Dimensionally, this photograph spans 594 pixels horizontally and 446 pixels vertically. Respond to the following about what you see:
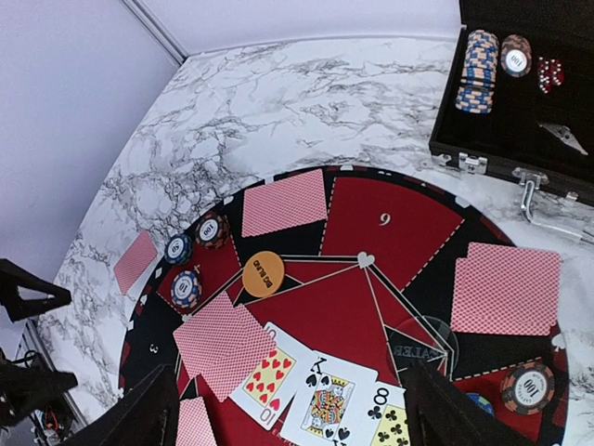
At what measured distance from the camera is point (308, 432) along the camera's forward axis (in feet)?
0.777

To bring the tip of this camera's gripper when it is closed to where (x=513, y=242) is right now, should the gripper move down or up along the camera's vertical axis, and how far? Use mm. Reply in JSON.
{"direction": "up", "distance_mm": 32}

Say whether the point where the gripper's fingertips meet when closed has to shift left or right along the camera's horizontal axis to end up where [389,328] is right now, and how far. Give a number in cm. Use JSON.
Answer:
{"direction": "right", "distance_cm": 8.3}

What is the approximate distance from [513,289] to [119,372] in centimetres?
45.9

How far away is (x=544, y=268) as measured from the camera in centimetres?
21.0

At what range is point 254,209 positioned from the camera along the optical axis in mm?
369

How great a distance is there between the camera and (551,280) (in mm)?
203

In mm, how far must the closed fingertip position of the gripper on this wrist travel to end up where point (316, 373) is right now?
187

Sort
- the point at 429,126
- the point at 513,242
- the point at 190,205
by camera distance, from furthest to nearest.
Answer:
1. the point at 190,205
2. the point at 429,126
3. the point at 513,242

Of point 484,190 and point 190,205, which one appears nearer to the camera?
point 484,190

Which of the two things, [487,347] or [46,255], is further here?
[46,255]

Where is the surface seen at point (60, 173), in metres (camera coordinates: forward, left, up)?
(0.551, 0.480, 0.099)

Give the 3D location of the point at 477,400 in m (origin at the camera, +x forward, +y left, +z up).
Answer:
(0.178, -0.135, -0.129)

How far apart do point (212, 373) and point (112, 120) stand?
0.590m

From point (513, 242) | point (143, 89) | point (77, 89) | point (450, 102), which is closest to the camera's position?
point (513, 242)

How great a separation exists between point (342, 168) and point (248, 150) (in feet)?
0.475

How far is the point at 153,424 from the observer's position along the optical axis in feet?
0.239

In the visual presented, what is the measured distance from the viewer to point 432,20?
0.359 m

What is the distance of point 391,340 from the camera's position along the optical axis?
0.798 ft

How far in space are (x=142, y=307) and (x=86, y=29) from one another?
58.3 cm

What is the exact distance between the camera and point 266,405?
26.3 centimetres

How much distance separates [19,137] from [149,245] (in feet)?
1.259

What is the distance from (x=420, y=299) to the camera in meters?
0.250

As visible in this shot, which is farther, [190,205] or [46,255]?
[46,255]

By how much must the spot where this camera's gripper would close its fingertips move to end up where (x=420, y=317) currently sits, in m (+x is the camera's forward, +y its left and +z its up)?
(0.147, -0.107, -0.028)

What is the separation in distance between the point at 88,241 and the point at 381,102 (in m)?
0.544

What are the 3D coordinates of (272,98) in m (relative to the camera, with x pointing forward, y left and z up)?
(0.452, 0.025, 0.180)
